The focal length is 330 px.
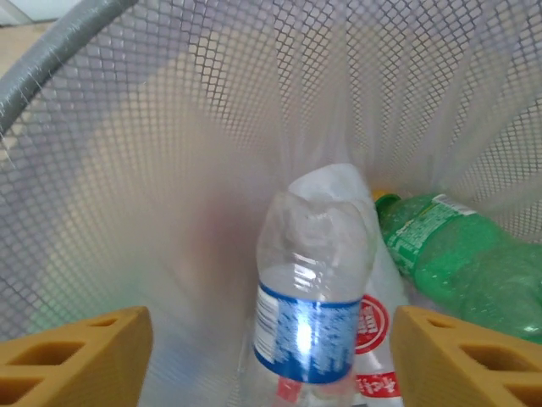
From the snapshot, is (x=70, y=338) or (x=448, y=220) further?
(x=448, y=220)

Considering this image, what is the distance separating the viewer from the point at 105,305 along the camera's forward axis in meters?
0.144

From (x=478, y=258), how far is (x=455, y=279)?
0.054ft

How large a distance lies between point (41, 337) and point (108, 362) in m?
0.016

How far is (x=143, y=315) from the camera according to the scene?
8.9 centimetres

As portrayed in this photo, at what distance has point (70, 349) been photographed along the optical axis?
72mm

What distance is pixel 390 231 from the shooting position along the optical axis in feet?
0.729

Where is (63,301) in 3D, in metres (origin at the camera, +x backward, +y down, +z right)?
(-0.124, 0.037, -0.077)

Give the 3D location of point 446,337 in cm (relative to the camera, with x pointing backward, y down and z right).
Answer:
(-7.2, 2.9, 3.9)

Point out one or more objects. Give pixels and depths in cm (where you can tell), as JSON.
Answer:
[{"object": "clear blue-labelled bottle", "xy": [312, 281]}, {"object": "red-and-white label", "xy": [373, 340], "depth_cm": 19.2}, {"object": "green bottle", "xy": [461, 259], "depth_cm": 18.3}]

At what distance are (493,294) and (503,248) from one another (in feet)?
0.089

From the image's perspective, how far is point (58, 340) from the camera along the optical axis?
7.2 centimetres

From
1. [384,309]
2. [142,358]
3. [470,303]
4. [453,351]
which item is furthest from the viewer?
[384,309]

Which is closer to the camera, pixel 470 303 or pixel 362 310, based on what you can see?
pixel 470 303

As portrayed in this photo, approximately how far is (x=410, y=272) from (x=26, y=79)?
0.684ft

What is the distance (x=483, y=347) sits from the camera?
0.071 m

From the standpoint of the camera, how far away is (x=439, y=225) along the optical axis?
19.8cm

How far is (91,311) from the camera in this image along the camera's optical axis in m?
0.137
